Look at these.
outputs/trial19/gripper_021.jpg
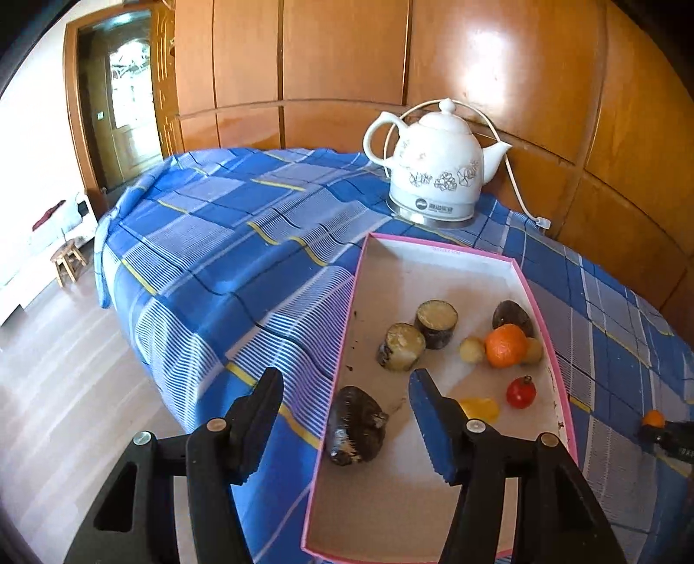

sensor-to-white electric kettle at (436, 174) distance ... 326 mm
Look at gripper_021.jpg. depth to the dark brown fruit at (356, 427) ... 137 mm
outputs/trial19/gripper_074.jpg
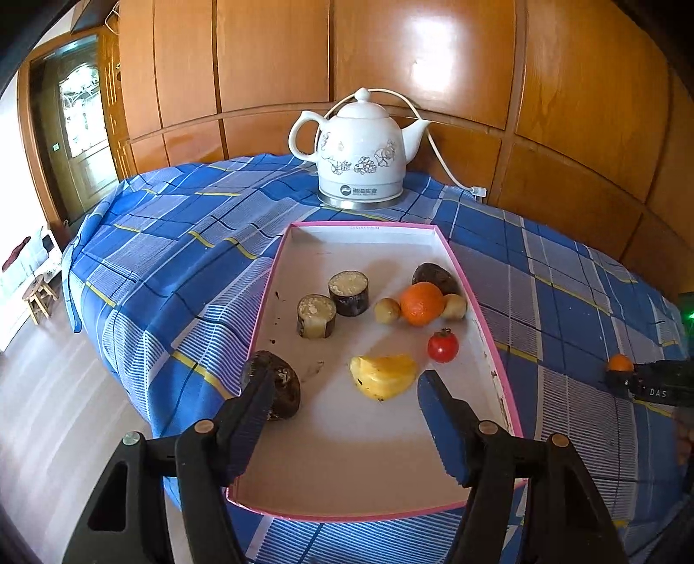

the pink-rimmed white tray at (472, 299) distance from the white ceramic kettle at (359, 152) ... 266 mm
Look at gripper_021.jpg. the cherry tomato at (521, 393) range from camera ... 166 mm
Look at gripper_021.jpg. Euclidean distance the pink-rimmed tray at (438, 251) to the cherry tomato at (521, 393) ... 186 mm
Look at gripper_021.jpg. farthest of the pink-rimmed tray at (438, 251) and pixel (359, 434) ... The pink-rimmed tray at (438, 251)
